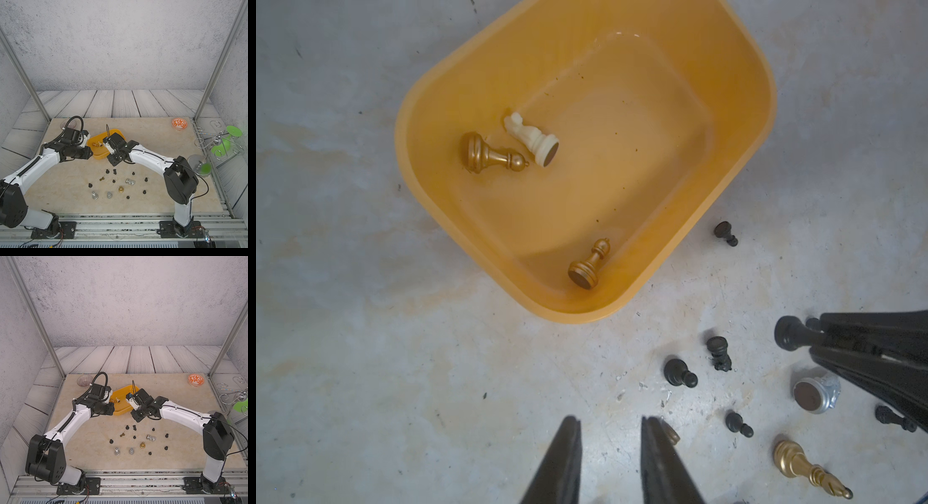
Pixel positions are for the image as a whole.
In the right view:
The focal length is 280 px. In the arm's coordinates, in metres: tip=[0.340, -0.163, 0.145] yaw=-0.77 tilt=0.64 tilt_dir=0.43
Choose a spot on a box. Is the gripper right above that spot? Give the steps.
Box: at (451, 74)
Where the gripper would land: (557, 351)
Error right in the picture ≈ -0.069 m
Error up in the picture ≈ 0.157 m
Picture right, in the arm's axes = (cos(yaw), sin(yaw)) = (cos(-0.77), sin(-0.77)) = (0.718, -0.696)
Picture up, in the arm's axes = (-sin(yaw), cos(yaw)) = (0.696, 0.718)
Move = error right × picture right + error up × picture up = -0.069 × (0.718, -0.696) + 0.157 × (0.696, 0.718) = (0.060, 0.161) m
Target = tip + move = (0.340, -0.163) + (0.060, 0.161) = (0.400, -0.002) m
Distance to move = √(0.060² + 0.161²) = 0.172 m
Lined up (within 0.02 m)? 0.172 ≥ 0.02, so no
